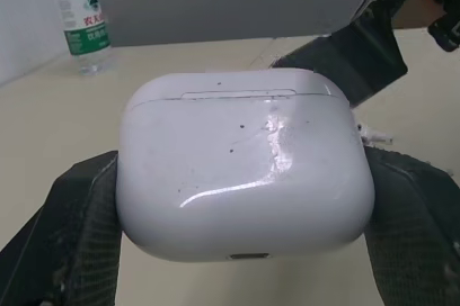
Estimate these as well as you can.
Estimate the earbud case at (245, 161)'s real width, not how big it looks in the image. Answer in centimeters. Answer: 4.9 centimeters
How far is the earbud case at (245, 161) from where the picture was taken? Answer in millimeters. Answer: 86 millimeters
